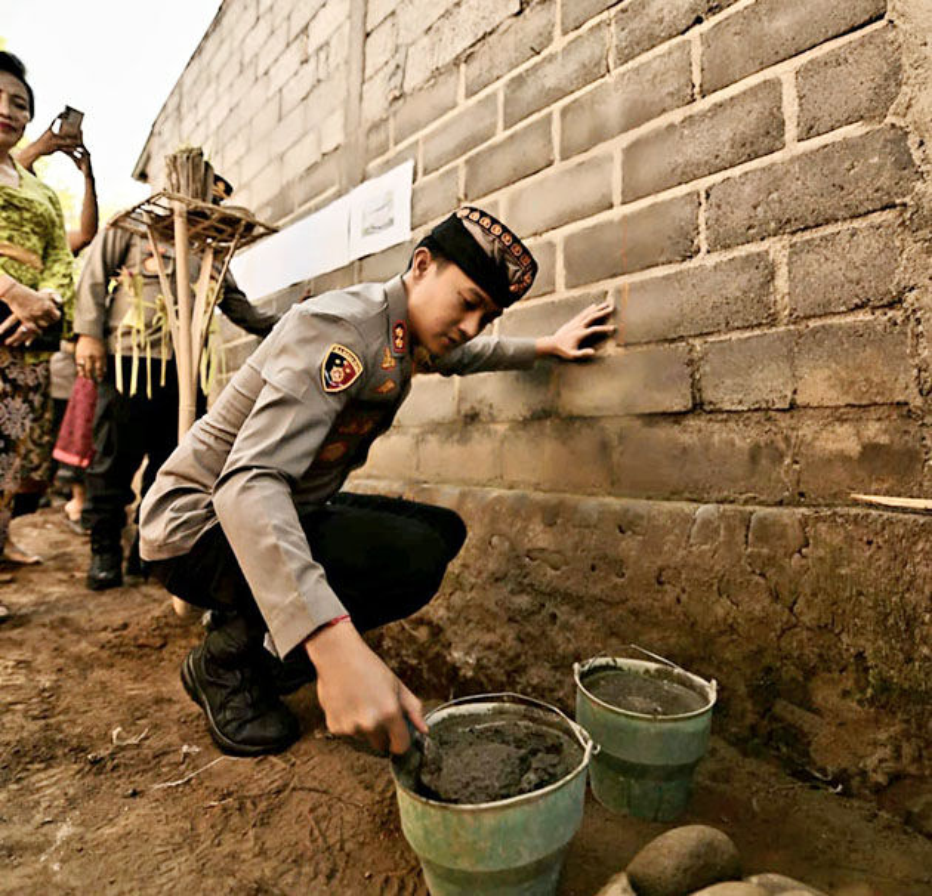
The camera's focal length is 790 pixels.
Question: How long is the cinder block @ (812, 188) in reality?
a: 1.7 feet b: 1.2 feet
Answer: b: 1.2 feet

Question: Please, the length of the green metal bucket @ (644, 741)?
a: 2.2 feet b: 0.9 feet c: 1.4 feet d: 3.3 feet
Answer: b: 0.9 feet

